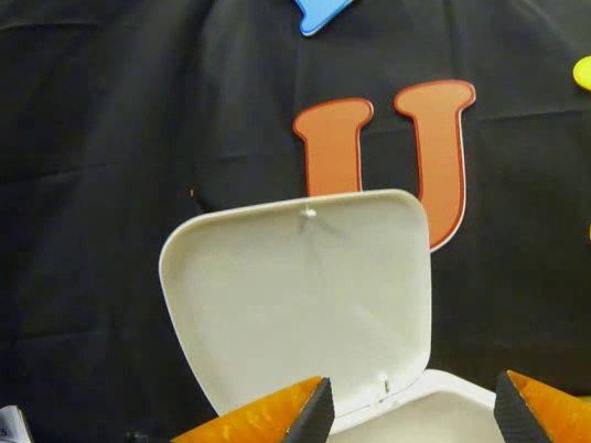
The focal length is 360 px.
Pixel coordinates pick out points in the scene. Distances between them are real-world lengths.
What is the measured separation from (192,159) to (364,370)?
2.064ft

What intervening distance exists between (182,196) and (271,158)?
8.80 inches

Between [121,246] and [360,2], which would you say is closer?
[360,2]

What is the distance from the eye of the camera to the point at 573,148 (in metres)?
0.336

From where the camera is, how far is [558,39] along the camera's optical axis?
0.326 metres

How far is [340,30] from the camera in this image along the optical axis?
56.0 centimetres

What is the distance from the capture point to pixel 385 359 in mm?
263

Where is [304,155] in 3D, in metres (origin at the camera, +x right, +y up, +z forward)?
(0.012, 0.131, 0.622)

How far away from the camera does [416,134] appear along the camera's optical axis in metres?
0.483

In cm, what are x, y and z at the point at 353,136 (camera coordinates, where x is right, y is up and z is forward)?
(8.7, 15.7, 55.2)

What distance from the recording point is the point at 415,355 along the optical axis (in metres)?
0.275

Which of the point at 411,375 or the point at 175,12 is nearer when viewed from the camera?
the point at 411,375

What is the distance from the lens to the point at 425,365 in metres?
0.280

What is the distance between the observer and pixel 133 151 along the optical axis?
2.203 ft

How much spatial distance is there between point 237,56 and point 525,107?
0.592 metres

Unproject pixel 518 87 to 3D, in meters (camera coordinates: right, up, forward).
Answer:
(0.284, 0.217, 0.376)

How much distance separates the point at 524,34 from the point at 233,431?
1.871 ft

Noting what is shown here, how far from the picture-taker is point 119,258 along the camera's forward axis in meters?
0.659

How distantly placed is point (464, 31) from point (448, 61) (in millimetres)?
65

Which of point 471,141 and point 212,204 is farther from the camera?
point 212,204

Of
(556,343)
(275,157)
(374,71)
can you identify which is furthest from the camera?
(275,157)

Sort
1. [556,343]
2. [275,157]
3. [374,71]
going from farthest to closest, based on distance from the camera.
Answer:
[275,157]
[374,71]
[556,343]
